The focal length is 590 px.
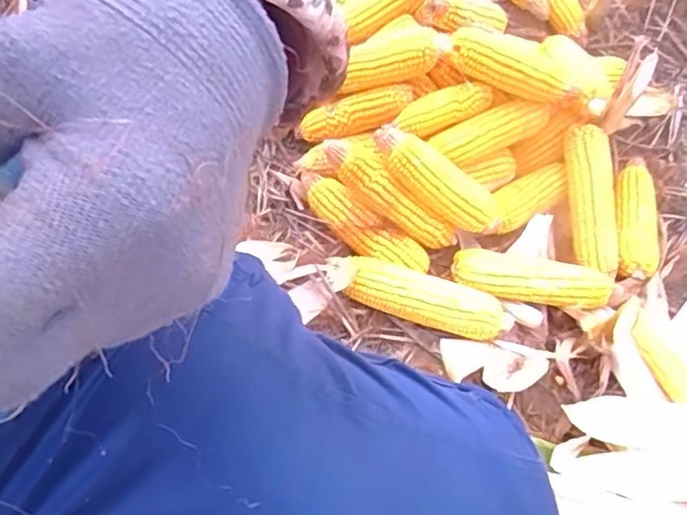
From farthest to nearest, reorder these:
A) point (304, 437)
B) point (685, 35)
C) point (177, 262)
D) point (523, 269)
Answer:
point (685, 35) → point (523, 269) → point (304, 437) → point (177, 262)

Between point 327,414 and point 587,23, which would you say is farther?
point 587,23

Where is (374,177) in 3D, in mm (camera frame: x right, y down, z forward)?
(38, -96, 716)

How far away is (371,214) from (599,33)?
1.940ft

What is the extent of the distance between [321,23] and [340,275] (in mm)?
511

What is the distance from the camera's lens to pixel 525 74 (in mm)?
749

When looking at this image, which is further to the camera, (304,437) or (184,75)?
(304,437)

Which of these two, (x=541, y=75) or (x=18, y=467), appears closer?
(x=18, y=467)

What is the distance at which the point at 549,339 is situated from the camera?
73.0 centimetres

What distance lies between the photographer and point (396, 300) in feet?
2.275

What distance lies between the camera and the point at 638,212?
82.8 cm

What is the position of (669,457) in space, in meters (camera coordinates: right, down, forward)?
(0.335, 0.204, 0.609)

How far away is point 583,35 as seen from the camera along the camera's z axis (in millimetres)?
1001

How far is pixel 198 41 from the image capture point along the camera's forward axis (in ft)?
0.505

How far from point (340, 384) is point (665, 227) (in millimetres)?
732

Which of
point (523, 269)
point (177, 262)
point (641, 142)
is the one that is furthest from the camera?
point (641, 142)

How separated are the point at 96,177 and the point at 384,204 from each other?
0.620 metres

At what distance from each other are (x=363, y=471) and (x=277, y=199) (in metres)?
0.544

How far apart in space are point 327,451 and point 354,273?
0.447 m

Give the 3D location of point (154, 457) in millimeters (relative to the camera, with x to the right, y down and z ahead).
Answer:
(-85, 90, 267)

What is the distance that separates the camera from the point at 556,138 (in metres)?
0.837

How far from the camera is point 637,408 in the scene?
2.101 feet

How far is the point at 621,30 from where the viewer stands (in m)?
1.052
